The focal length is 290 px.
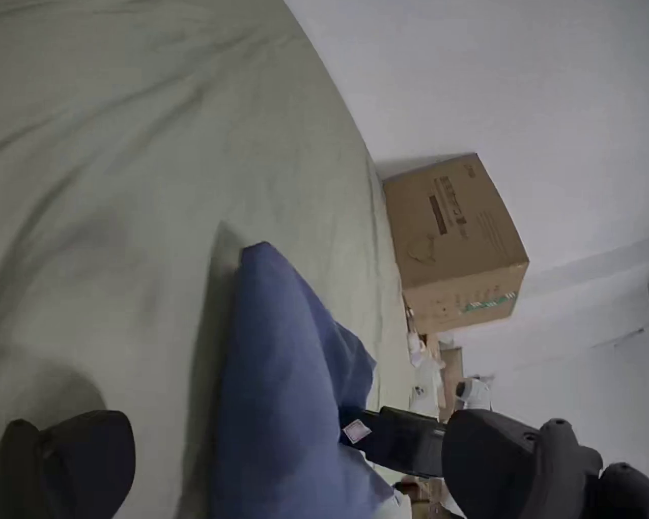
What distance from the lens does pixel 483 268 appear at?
93.6 centimetres

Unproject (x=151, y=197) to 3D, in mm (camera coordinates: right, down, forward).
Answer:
(-89, -34, 131)

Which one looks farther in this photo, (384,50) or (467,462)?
(384,50)

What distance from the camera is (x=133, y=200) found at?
0.120m

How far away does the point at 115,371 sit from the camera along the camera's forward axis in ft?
0.299

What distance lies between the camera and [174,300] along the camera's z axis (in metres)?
0.132

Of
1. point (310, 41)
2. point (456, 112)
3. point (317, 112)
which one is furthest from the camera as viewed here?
point (456, 112)

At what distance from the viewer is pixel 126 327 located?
0.102m

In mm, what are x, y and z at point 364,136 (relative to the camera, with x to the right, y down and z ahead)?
(176, -514, 1149)

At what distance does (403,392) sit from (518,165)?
123.4 cm

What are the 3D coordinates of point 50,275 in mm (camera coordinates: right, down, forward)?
(-101, 4, 75)

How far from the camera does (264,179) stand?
25.4 centimetres

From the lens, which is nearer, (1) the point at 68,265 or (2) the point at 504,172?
(1) the point at 68,265

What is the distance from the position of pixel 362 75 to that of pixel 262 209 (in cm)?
95.1

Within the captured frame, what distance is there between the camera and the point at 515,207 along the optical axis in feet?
4.643

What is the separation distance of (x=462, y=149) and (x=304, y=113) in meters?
1.031

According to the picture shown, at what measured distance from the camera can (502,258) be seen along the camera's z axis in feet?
3.019

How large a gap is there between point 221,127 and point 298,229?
12.6cm

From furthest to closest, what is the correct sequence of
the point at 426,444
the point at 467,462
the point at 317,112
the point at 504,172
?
the point at 504,172 → the point at 317,112 → the point at 426,444 → the point at 467,462

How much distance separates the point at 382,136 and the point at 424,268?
0.570m

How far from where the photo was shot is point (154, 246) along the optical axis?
0.418ft

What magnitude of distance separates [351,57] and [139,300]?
1061 millimetres

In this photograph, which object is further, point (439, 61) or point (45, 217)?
point (439, 61)
